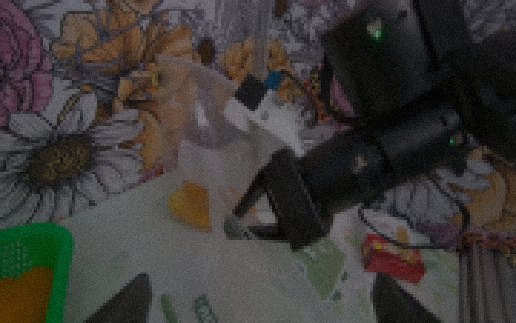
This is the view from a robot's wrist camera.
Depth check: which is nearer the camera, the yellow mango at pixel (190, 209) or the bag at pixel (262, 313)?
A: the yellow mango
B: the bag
B
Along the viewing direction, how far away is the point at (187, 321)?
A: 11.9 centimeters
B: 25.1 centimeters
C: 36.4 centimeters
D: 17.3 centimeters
C
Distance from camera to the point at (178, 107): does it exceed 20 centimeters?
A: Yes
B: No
A
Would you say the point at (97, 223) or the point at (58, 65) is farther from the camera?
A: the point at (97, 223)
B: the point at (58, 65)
A
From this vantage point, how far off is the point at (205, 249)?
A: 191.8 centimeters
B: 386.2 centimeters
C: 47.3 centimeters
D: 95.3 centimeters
C
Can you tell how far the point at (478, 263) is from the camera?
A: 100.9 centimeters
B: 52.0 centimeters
B
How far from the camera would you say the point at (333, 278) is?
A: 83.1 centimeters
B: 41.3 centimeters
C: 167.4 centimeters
B
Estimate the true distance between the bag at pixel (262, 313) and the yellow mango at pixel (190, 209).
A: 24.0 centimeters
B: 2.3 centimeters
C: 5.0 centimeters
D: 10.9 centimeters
A
